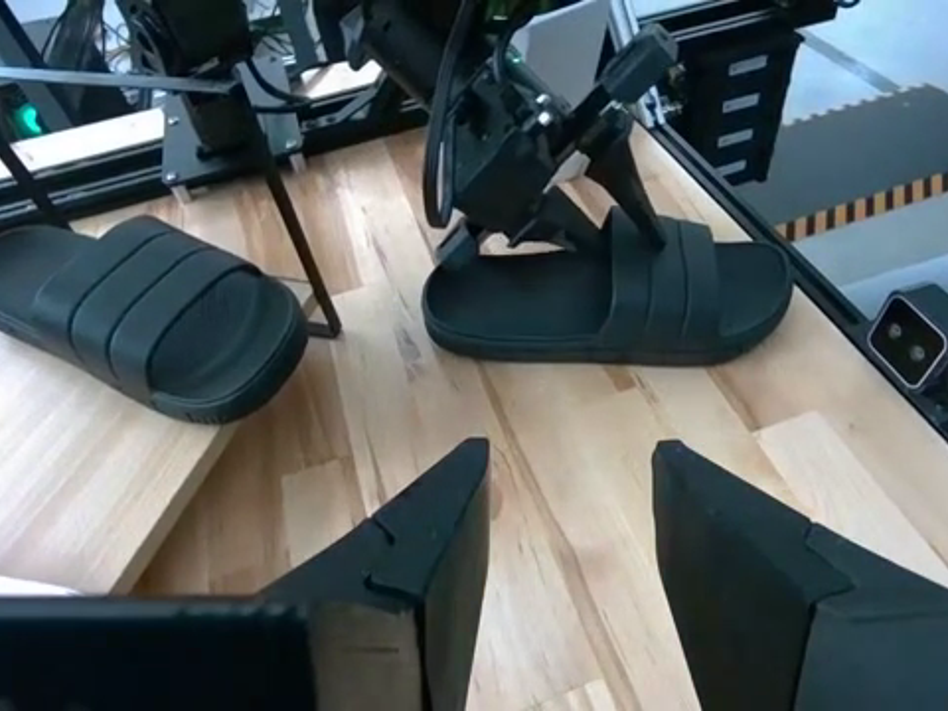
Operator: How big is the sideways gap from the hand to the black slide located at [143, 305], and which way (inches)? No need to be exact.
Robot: left: 9
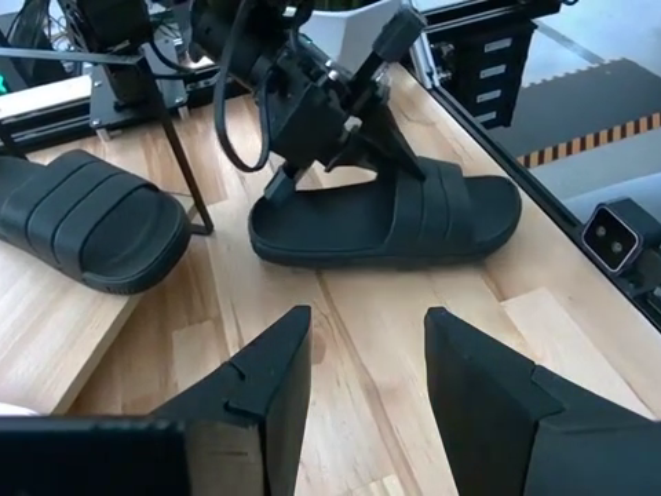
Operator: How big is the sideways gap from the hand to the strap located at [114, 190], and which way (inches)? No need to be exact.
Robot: left: 7
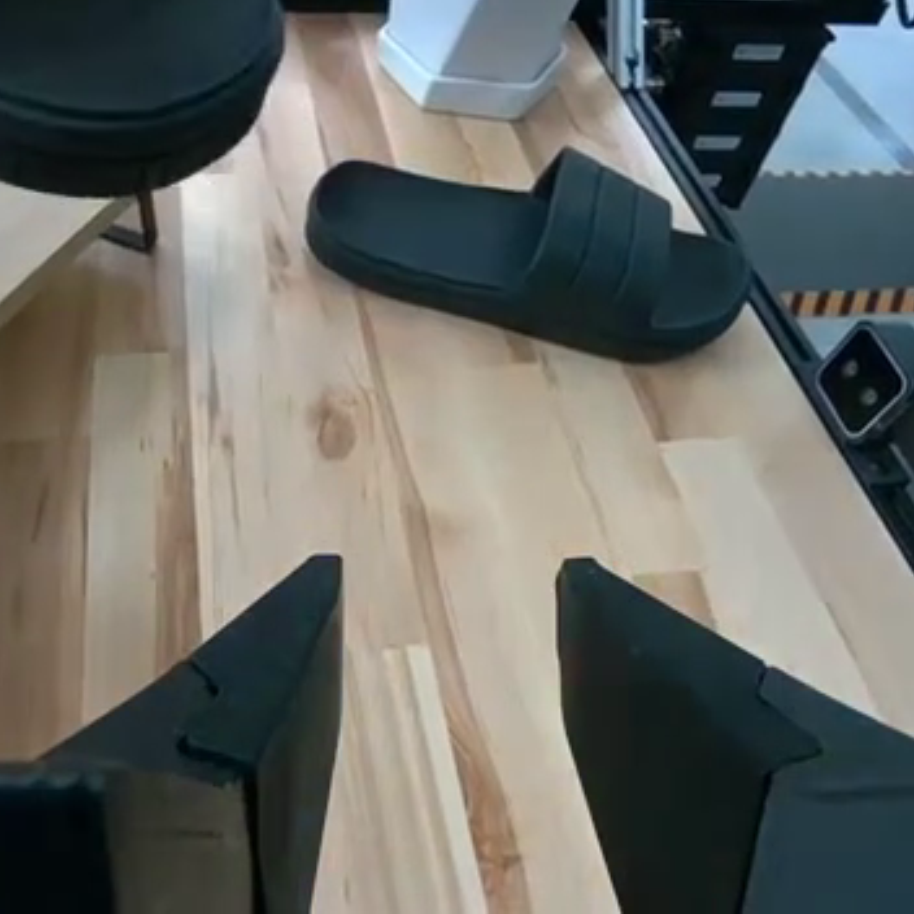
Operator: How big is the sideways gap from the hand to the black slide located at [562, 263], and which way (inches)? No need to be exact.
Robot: right: 3
